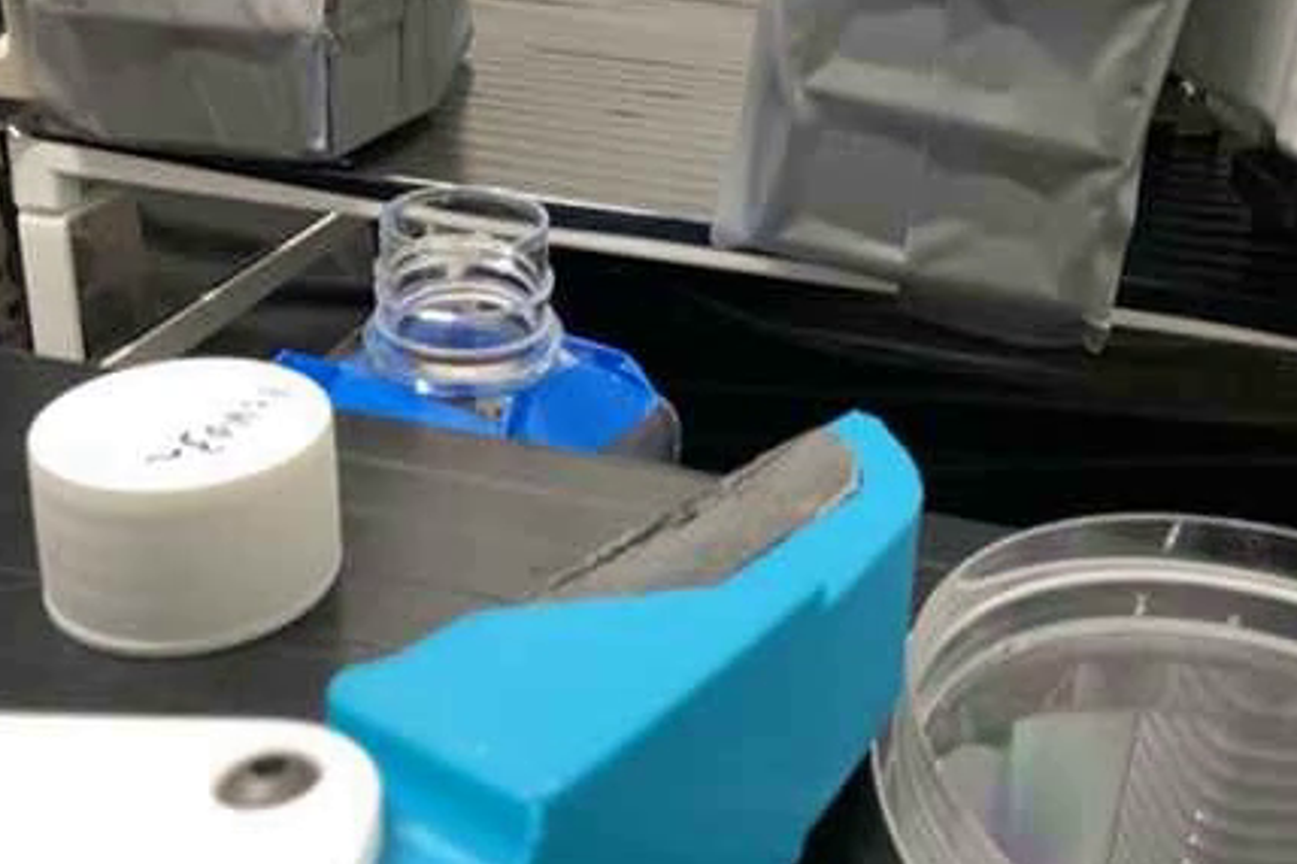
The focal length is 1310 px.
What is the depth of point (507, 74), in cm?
48.3
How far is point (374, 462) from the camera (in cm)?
21.3
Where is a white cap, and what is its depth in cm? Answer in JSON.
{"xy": [183, 504], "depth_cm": 15.9}
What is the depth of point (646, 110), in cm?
44.6
